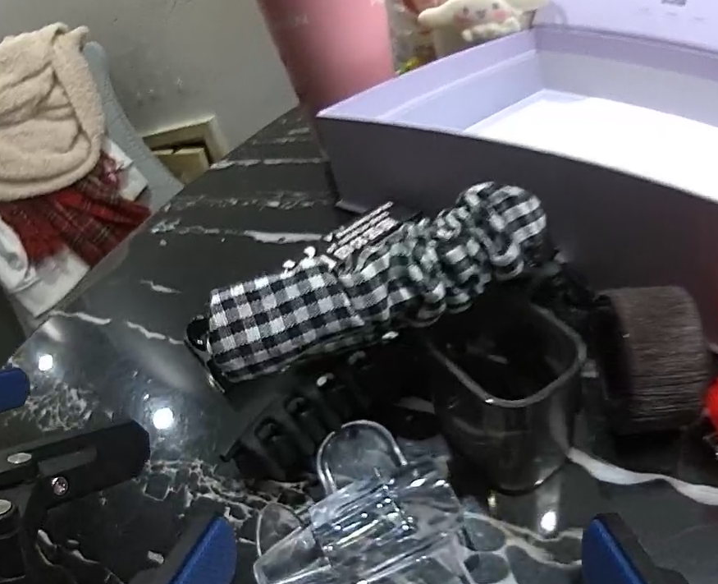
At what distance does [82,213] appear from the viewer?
81.0cm

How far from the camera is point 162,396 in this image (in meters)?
0.209

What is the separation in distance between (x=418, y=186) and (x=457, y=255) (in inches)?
4.67

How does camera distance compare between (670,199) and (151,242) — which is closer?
(670,199)

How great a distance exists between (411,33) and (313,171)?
19.8 cm

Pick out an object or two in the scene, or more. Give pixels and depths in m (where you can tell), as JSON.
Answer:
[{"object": "open lilac box", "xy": [584, 161], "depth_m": 0.158}, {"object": "clear hair clip", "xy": [371, 540]}]

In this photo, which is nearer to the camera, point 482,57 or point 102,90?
point 482,57

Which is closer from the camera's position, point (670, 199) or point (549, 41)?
point (670, 199)

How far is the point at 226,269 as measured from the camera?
274 mm

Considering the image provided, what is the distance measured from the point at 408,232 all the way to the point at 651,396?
77mm

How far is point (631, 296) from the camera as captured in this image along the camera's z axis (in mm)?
129

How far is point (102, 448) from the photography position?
0.128 meters

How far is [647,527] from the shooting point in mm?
112

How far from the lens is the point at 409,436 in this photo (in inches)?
6.28

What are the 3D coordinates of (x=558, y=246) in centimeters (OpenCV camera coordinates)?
(7.8, -2.0, 18.9)

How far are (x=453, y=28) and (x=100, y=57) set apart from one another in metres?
0.809

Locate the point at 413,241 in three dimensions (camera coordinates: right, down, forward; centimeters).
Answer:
(1.4, -1.3, 12.6)

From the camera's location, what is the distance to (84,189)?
81.5 centimetres
